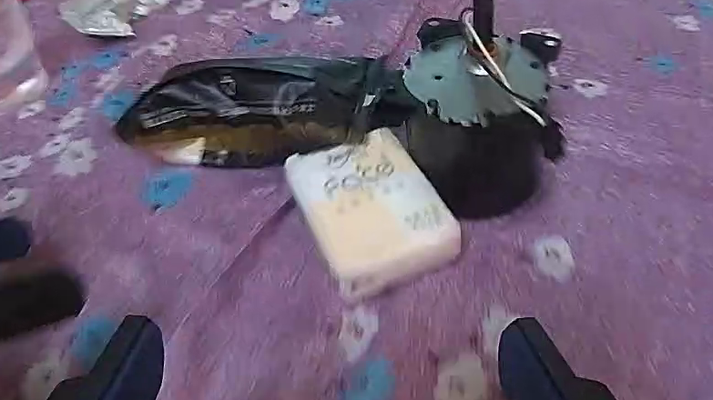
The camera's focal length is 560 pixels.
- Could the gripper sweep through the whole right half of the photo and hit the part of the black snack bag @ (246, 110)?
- no
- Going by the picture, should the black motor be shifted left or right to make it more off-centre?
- right
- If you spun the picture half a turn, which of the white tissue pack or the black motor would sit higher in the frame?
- the white tissue pack
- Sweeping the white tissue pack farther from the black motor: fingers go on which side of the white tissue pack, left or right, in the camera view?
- right
